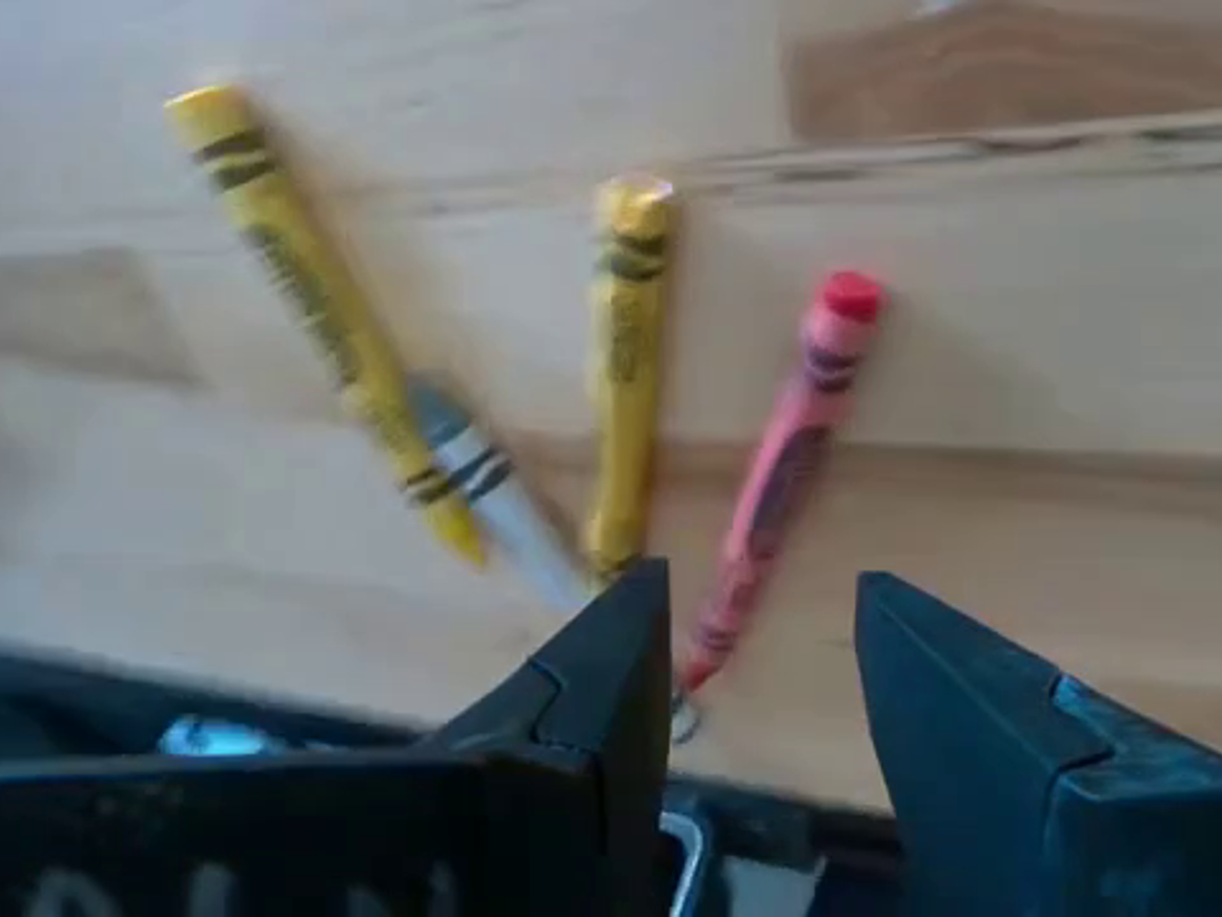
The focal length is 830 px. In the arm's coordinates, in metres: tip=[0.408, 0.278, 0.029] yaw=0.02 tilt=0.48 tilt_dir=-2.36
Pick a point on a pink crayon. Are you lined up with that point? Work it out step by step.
Pink crayon: pixel (836, 329)
Where the gripper would land: (838, 472)
Error right in the image: about -0.002 m
Error up in the image: about 0.026 m
Image right, in the arm's axes = (cos(yaw), sin(yaw)) = (cos(0.02), sin(0.02)) = (1.000, 0.020)
Image up, in the arm's axes = (-sin(yaw), cos(yaw)) = (-0.020, 1.000)
Move = error right * image right + error up * image up = -0.002 * (1.000, 0.020) + 0.026 * (-0.020, 1.000) = (-0.003, 0.026) m
Goal = tip + move = (0.408, 0.278) + (-0.003, 0.026) = (0.405, 0.304) m
Length of the move = sqrt((-0.003)^2 + 0.026^2) = 0.026 m
Lined up (within 0.02 m)? 0.026 >= 0.02, so no
